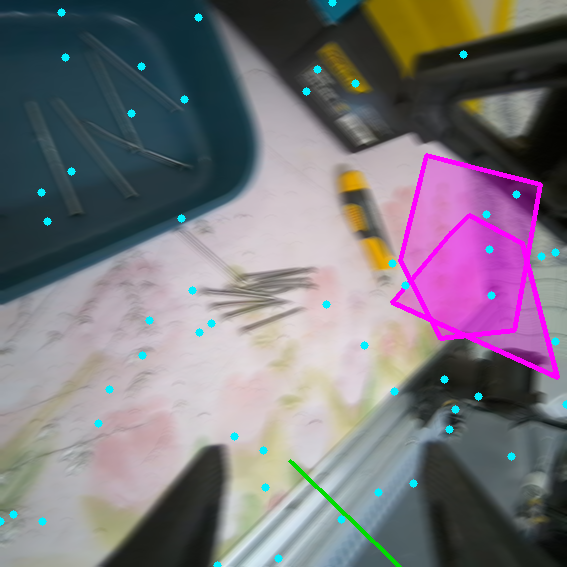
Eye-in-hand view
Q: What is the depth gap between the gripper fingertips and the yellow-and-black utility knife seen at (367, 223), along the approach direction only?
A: Close to 331 millimeters.
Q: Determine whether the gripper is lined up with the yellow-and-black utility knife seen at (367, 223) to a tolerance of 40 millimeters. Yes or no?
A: No.
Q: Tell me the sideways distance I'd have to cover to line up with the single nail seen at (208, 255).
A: 101 millimeters left to line up with the single nail seen at (208, 255).
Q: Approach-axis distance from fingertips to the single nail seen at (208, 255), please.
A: Around 200 millimeters forward.
